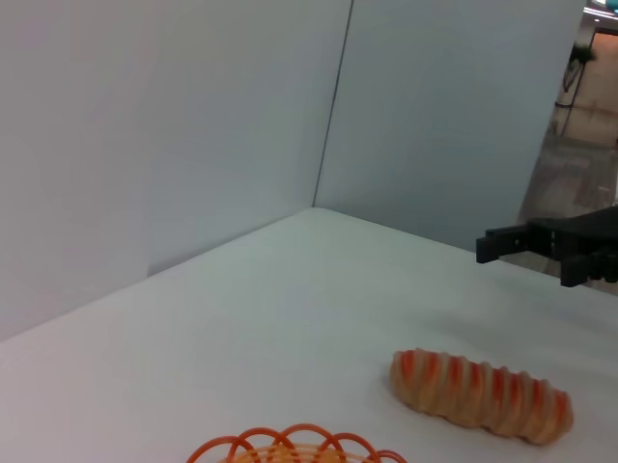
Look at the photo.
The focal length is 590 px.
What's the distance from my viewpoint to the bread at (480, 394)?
roughly 43.7 cm
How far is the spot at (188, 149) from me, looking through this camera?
roughly 59.1 cm
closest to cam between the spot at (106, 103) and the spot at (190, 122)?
the spot at (106, 103)
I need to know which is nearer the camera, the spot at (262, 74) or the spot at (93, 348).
the spot at (93, 348)
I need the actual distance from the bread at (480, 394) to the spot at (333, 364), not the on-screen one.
roughly 12.3 cm
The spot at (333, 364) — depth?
roughly 50.2 cm
